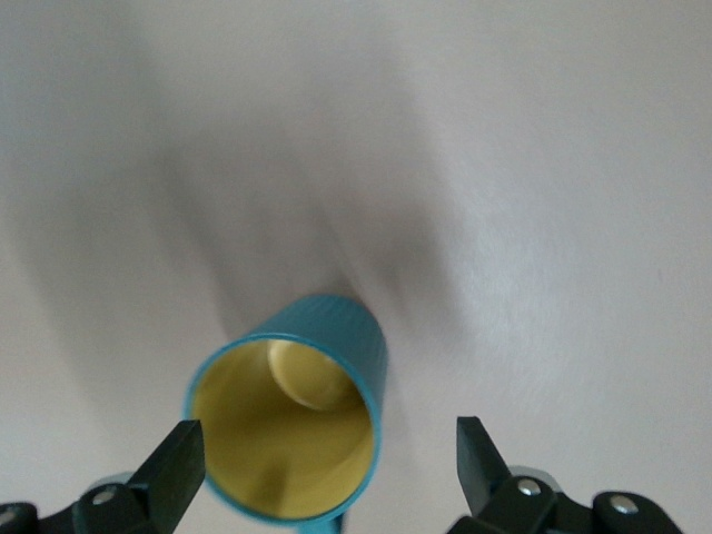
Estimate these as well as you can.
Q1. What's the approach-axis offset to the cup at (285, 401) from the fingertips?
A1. Roughly 0.078 m.

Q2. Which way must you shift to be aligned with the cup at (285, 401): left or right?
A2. Looks like left.

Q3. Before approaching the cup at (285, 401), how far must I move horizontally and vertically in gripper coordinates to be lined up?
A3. Move 0.030 m left and 0.025 m down.

